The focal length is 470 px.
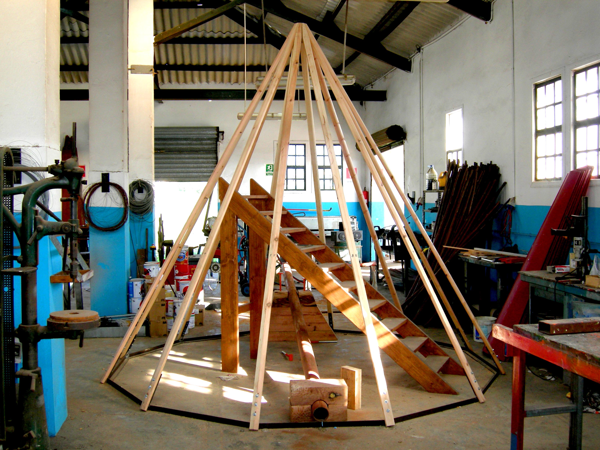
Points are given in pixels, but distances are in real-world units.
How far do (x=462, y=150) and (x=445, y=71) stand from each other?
5.24 ft

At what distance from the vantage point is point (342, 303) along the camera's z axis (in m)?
3.85

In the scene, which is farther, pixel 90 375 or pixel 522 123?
pixel 522 123

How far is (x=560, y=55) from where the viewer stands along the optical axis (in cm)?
552

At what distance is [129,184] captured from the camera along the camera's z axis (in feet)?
24.0

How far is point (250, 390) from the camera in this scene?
4078 mm

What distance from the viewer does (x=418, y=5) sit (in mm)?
8047

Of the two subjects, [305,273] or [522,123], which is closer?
[305,273]

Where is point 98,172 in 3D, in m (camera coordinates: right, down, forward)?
(-2.70, -0.71, 6.30)

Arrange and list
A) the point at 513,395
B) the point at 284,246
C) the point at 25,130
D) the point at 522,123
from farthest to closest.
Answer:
the point at 522,123
the point at 284,246
the point at 25,130
the point at 513,395

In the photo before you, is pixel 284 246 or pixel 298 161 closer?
pixel 284 246

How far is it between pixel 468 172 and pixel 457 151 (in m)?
1.43

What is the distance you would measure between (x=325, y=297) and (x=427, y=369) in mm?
1053

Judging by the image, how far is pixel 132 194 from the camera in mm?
7312

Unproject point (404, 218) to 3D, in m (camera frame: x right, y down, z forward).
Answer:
(1.01, -0.06, 4.54)

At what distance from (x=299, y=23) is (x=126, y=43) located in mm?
2951

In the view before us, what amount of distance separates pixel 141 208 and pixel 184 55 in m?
6.48

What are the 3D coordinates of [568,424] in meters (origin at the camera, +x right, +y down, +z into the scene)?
(1.92, 1.43, 3.37)

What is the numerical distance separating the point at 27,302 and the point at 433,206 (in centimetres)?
766

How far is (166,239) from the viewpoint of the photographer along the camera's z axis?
13953 millimetres

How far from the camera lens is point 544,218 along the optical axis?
576 cm

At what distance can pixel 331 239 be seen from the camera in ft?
32.8

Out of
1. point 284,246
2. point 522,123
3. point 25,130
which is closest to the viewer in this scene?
point 25,130
